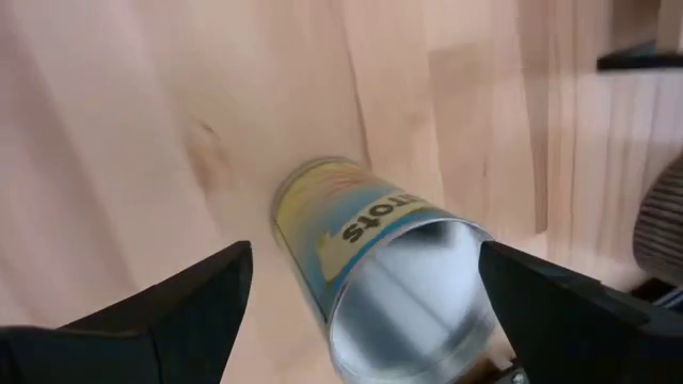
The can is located 0.7 cm from the end effector's fingertips.
